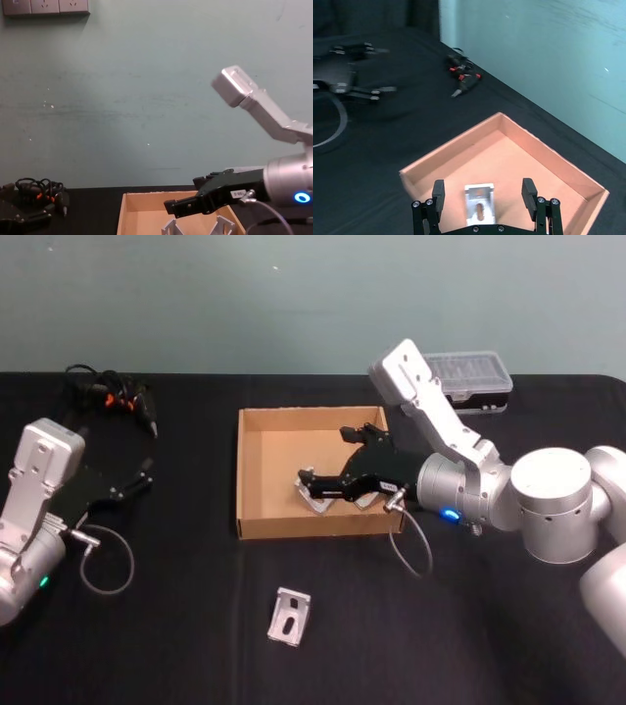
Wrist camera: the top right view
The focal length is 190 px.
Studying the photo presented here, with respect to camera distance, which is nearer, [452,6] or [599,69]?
[599,69]

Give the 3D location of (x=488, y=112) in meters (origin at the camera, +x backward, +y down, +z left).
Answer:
(-0.414, -0.011, -0.042)

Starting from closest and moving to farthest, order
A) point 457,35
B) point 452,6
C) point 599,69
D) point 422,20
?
1. point 599,69
2. point 422,20
3. point 452,6
4. point 457,35

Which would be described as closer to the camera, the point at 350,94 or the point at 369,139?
the point at 350,94

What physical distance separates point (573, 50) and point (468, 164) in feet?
1.73

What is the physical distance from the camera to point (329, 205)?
0.805ft

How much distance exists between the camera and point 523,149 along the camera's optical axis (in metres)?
0.35

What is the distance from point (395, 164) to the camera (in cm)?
29.9

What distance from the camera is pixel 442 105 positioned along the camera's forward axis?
1.361ft

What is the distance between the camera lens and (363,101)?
26.8 centimetres

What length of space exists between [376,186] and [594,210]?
0.29 metres

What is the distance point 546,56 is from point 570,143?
16.41 inches

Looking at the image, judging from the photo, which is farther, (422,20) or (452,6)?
(452,6)

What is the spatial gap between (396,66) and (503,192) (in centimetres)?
41.6

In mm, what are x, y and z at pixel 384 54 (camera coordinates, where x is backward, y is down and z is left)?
(-313, -104, 139)

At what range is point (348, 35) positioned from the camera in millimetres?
621

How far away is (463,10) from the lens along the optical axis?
0.93 m

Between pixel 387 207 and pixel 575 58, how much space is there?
2.122 feet

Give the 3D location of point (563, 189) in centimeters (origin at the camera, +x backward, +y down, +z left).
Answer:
(-29.8, 11.2, -14.7)

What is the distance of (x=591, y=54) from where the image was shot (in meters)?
0.57

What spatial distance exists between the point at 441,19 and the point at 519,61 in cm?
47.9

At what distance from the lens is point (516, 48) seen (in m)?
0.77

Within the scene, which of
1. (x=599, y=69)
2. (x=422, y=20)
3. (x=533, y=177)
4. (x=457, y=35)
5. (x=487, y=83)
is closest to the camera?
(x=533, y=177)
